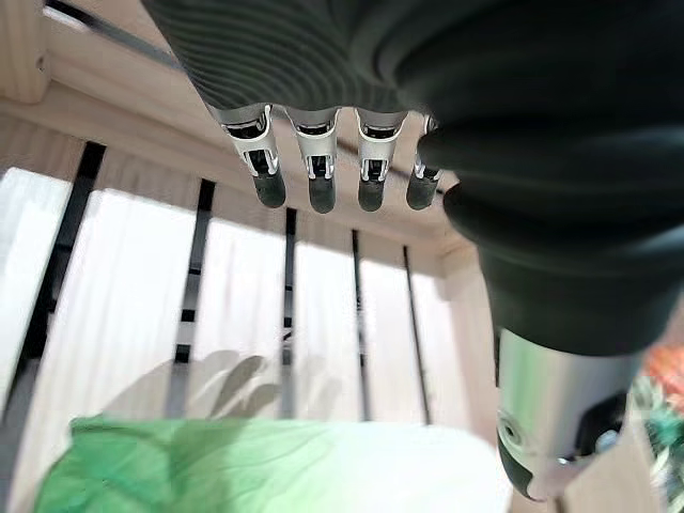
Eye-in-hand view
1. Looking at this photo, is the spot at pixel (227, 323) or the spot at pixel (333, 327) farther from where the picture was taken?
It's the spot at pixel (333, 327).
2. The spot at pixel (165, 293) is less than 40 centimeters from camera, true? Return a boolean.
true
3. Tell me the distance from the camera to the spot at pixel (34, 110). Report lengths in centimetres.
Roughly 22.5 centimeters from the viewpoint.
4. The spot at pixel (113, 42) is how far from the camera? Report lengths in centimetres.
Around 20.7 centimeters.
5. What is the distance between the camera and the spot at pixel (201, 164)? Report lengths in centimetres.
Its depth is about 29.1 centimeters.
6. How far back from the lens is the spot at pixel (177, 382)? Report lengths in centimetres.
23.4 centimeters.
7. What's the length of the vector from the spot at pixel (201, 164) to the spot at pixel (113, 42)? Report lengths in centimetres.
Around 9.9 centimeters, point to point.
